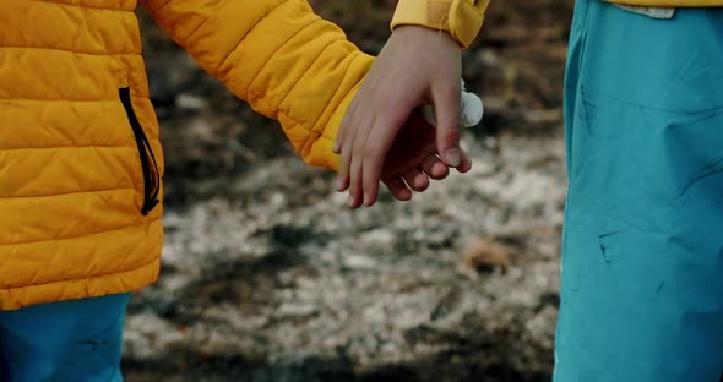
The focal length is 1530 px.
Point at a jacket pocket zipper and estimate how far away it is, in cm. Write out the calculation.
Location: (142, 154)
Edge pixels: (126, 87), (155, 206)
Size in pixels = √((155 - 126)² + (206 - 87)²) = 122 px
Physical size ≈ 10.5 cm
Depth = focal length × physical size / size in pixels = 1530 × 10.5 / 122 = 131.7 cm
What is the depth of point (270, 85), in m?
1.377
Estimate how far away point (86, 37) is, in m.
1.261
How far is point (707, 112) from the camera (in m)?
1.118
